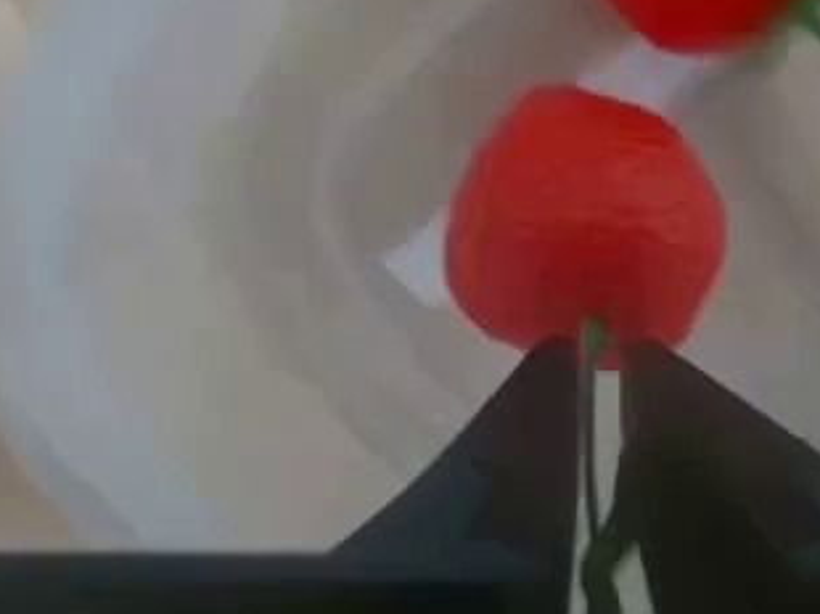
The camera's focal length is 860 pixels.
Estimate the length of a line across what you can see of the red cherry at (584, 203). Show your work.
Actual size ~ 3.2 cm
Edge pixels: (584, 88), (584, 324)
Apparent size = 324 - 88 = 236 px
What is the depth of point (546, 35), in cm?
14.1
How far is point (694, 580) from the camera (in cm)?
7.6
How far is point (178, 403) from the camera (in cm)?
15.2
